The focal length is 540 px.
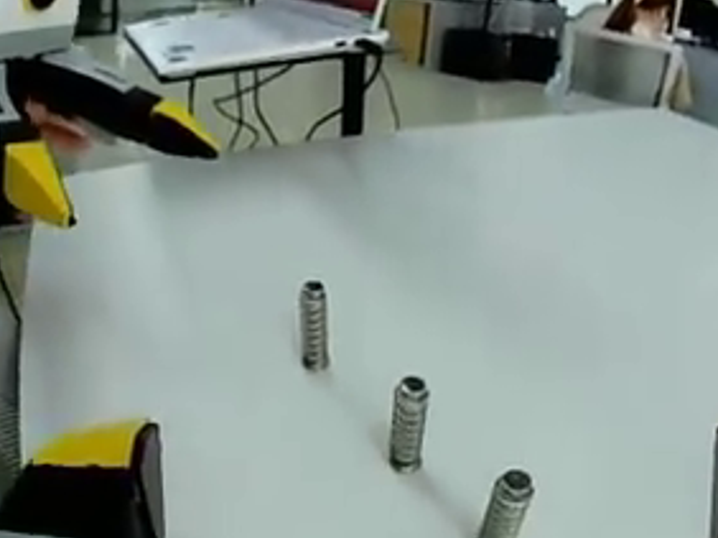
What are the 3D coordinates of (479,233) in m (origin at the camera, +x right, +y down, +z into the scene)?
(0.114, -0.033, 0.499)

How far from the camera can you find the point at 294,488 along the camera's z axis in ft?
0.829

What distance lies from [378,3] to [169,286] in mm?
376

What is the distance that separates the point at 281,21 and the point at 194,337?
0.477m

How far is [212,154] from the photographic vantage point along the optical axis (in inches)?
11.92

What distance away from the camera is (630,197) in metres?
0.588

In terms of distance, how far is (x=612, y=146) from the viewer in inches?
30.67

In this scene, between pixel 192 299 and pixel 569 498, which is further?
pixel 192 299

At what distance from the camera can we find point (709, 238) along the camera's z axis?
0.495 metres

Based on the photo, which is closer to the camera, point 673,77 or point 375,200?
point 375,200

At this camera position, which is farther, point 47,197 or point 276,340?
point 276,340

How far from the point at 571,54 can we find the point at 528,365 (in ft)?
6.259

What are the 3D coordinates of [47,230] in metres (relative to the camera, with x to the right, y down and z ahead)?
(-0.305, -0.027, 0.462)

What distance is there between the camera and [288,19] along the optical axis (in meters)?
0.667

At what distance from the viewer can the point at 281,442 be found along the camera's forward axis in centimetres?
27.8

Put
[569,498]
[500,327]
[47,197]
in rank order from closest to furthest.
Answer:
[47,197] < [569,498] < [500,327]

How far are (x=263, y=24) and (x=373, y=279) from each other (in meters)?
0.408

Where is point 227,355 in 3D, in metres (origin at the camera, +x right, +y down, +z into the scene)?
(-0.084, 0.057, 0.337)

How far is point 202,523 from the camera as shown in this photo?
0.752ft

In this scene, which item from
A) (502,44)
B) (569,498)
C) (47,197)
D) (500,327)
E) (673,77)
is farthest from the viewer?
(502,44)

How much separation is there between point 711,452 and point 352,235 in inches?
13.49

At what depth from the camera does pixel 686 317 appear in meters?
0.374

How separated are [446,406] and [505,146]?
52.9 cm
